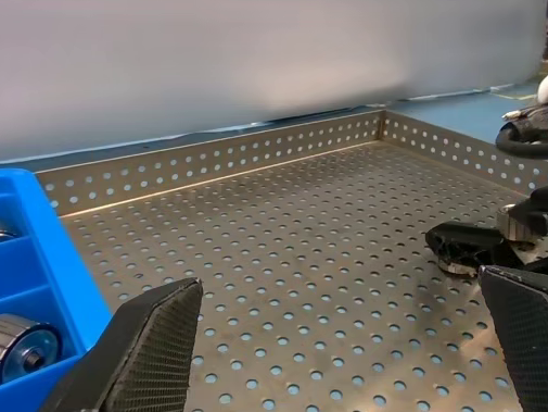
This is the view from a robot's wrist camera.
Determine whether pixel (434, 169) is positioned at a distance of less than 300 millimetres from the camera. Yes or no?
No.
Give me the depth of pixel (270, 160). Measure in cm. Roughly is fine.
50 centimetres.
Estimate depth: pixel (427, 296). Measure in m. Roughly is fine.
0.30 metres.
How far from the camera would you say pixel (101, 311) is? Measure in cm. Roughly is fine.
19 centimetres.
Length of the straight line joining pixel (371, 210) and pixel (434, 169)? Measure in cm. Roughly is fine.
14 centimetres.
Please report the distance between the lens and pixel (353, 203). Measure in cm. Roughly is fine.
42 centimetres.
